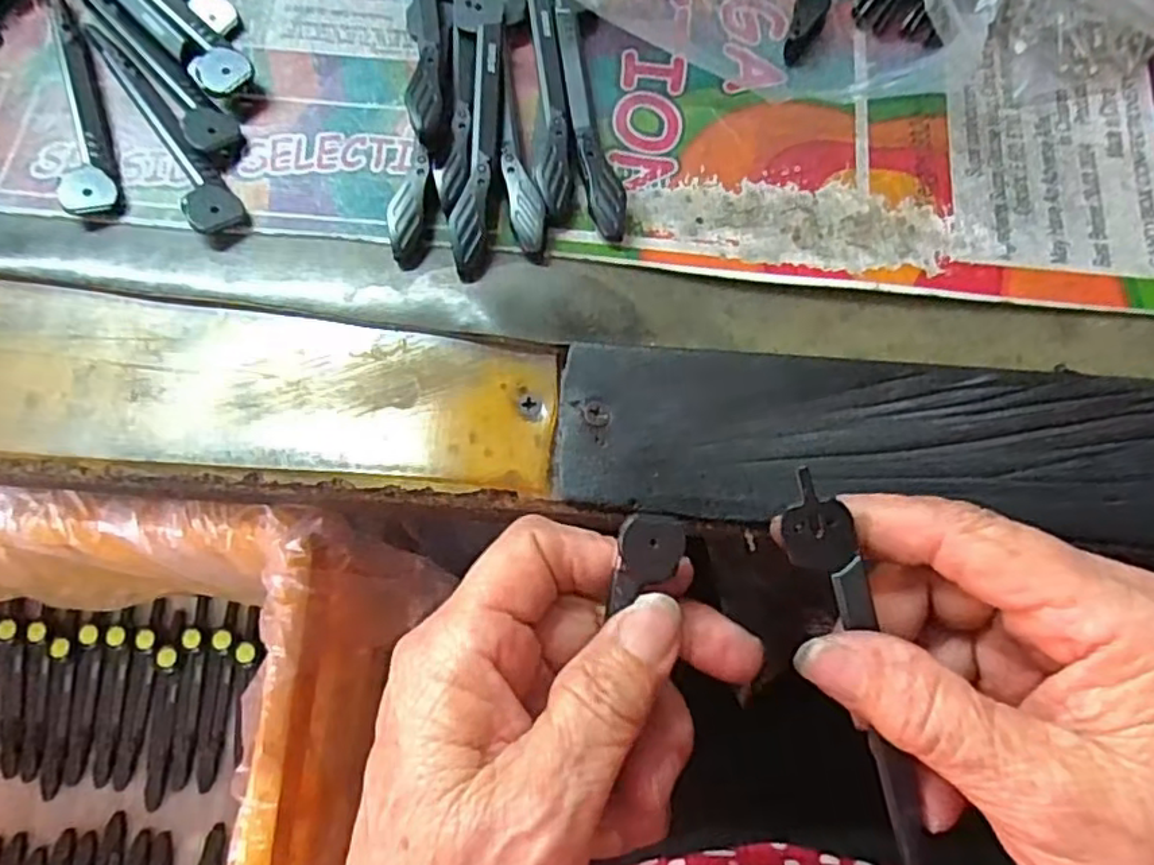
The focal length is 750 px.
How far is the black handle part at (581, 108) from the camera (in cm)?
25.2
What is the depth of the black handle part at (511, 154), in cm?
24.7
